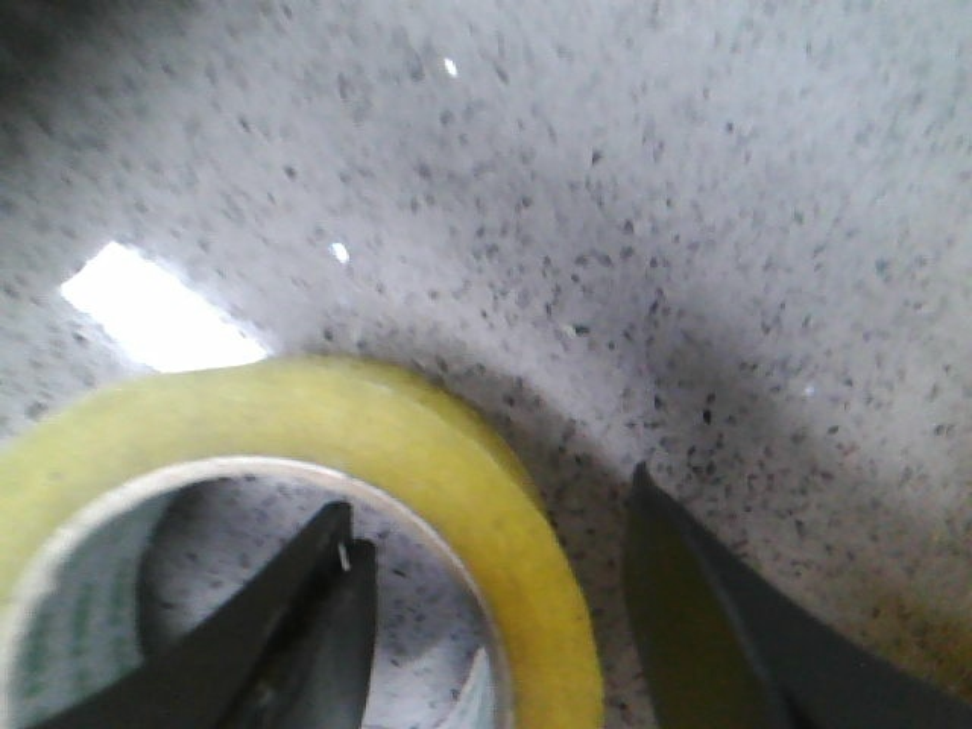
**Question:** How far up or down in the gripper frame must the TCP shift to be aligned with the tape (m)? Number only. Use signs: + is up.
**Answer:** +0.020

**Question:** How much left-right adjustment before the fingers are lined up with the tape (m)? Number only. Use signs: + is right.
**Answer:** -0.020

